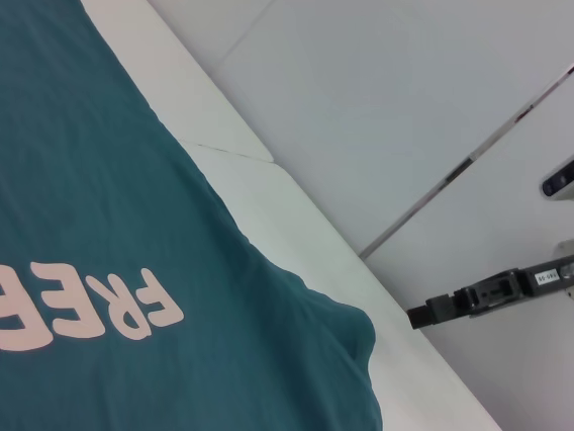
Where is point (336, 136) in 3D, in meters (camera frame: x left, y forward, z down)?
(-0.069, 0.865, -0.112)

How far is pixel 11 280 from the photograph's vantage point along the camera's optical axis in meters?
0.329

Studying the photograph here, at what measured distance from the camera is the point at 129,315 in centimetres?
38.3

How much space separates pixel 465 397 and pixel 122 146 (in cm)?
50.8

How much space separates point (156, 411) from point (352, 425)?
18.9 centimetres

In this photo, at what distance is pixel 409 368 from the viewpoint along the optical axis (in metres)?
0.686

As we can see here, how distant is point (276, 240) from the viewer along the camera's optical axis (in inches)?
26.20

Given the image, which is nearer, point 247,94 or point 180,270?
point 180,270

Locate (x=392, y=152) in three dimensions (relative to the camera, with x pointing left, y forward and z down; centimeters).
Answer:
(-14.2, 83.1, -8.5)

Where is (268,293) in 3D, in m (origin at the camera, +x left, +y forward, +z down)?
(0.016, 0.523, 0.067)

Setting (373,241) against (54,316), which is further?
(373,241)

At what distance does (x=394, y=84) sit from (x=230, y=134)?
8.97 inches

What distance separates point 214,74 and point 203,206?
431mm

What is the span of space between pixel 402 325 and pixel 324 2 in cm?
45.1

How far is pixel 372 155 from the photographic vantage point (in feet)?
2.767

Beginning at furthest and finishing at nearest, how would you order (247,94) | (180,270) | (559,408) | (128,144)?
(247,94)
(559,408)
(128,144)
(180,270)

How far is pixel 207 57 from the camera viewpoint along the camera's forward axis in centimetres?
95.0

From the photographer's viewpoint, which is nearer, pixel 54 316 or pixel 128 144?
pixel 54 316

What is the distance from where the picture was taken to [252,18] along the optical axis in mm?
912

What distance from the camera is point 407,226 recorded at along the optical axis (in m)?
0.829

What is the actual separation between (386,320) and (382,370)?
5.13 inches

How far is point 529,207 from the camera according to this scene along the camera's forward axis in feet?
2.513

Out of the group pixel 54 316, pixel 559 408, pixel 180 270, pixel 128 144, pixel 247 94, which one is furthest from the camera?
pixel 247 94
